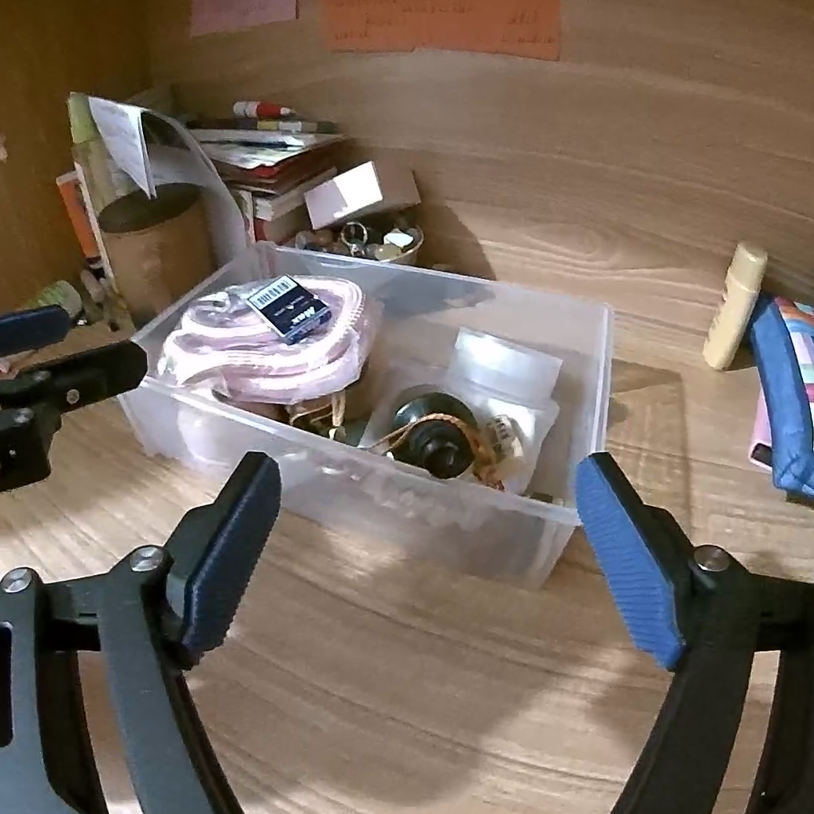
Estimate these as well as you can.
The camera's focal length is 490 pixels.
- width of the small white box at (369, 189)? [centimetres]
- 3.9 centimetres
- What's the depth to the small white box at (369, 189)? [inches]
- 14.2 inches
